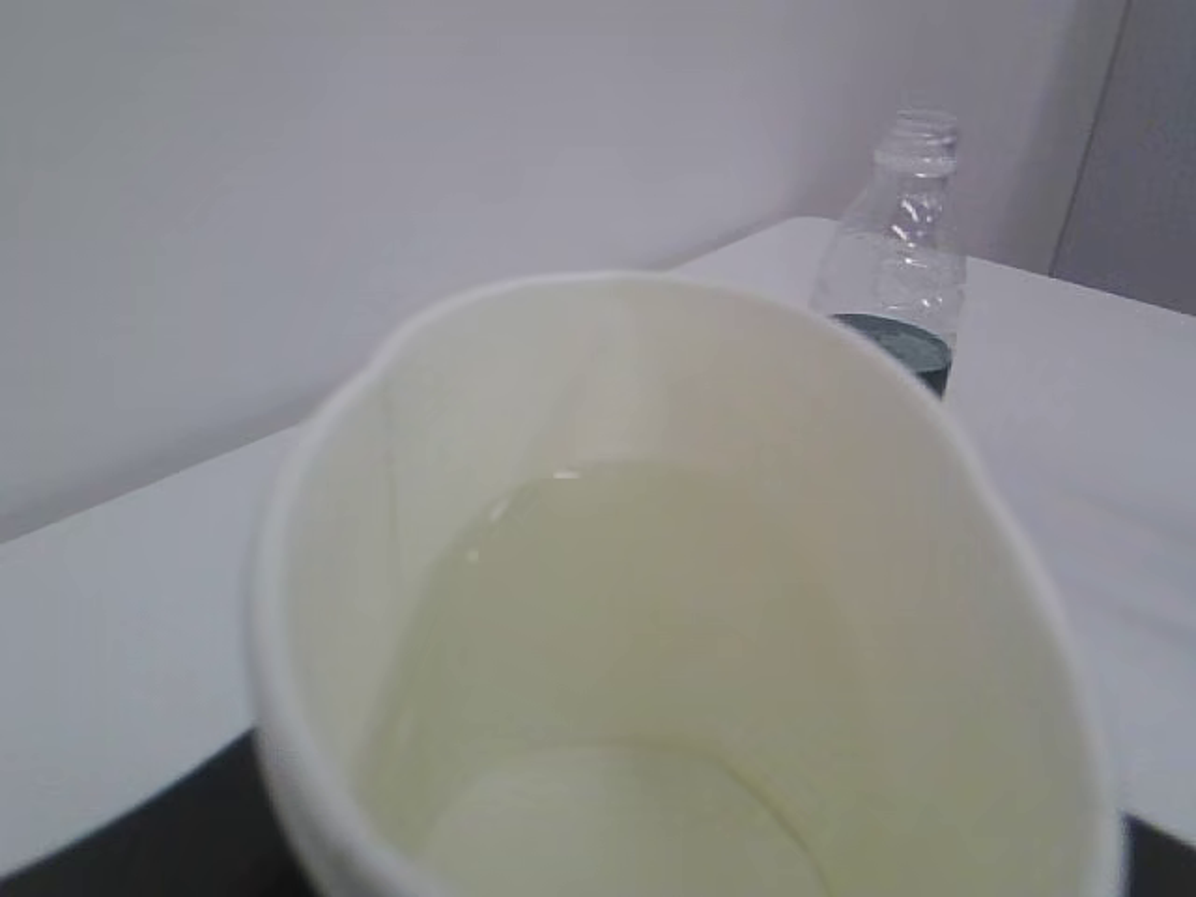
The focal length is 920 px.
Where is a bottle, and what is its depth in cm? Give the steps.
Position in the image: (894, 270)
Endpoints: (838, 233), (962, 258)
Span in pixels = sqrt((962 - 838)^2 + (258 - 233)^2) = 126 px
Physical span: about 4.8 cm
Distance = focal length * physical span / span in pixels = 920 * 4.8 / 126 = 35.0 cm
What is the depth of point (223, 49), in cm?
37.3
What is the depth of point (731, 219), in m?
0.727
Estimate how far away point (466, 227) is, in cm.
51.6
